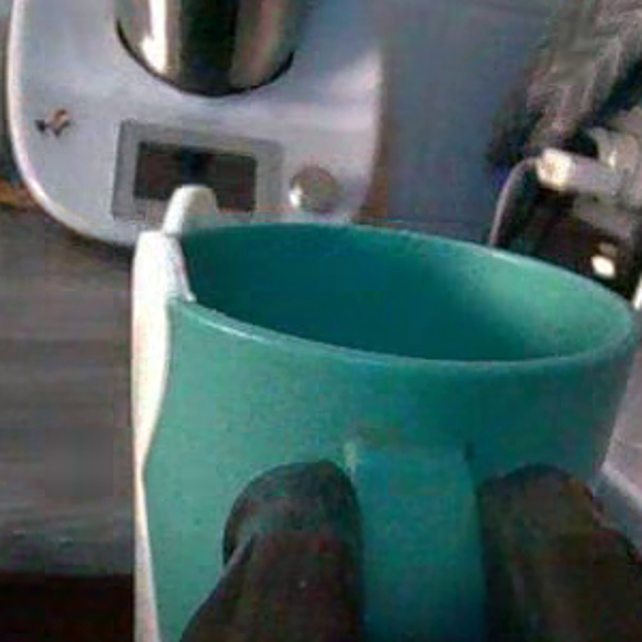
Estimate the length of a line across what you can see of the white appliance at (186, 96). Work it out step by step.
True size ≈ 28.7 cm
Endpoints: (9, 96), (379, 96)
Size in pixels = 379 - 9 = 370 px
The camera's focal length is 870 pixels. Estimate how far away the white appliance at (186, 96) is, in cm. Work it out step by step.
Distance = focal length × true size / size in pixels = 870 × 28.7 / 370 = 67.5 cm
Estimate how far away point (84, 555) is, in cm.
29.6
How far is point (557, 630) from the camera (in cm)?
6.8
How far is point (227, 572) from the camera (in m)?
0.08
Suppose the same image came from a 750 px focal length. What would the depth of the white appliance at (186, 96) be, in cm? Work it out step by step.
Distance = focal length × true size / size in pixels = 750 × 28.7 / 370 = 58.2 cm
